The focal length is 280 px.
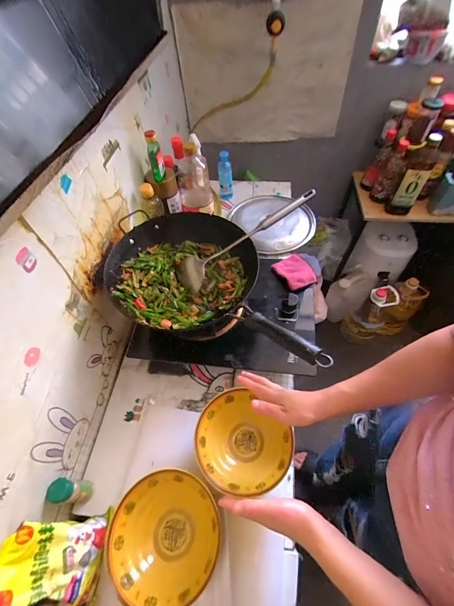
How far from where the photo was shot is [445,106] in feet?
3.458

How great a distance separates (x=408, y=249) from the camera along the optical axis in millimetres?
1366

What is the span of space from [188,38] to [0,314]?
1134 mm

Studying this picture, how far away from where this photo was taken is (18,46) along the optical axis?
45.8cm

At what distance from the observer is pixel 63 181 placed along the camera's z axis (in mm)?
498

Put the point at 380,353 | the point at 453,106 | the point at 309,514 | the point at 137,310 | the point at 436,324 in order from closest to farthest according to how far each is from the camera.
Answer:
the point at 309,514, the point at 137,310, the point at 453,106, the point at 436,324, the point at 380,353

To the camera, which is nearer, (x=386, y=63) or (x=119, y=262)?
(x=119, y=262)

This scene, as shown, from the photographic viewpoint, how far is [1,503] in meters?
0.408

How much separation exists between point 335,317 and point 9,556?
1401 millimetres

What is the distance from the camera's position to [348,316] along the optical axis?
140.4 cm

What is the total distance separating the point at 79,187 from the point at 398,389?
24.86 inches

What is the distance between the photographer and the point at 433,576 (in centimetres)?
30.2

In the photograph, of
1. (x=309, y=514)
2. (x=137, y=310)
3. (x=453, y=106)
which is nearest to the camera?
(x=309, y=514)

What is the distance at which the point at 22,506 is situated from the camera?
0.450 m

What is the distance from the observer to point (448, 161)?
1076 mm

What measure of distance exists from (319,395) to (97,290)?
494 mm

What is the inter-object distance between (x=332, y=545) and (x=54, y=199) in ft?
2.081

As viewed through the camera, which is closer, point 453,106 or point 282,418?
point 282,418

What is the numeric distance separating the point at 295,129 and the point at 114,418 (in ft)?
4.345

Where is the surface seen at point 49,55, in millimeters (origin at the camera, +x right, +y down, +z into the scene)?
(-286, -398, 457)

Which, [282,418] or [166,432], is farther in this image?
[166,432]

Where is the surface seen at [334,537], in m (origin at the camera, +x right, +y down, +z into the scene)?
(0.130, 0.282, 0.342)

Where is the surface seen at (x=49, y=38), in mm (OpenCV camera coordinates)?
(-272, -405, 435)
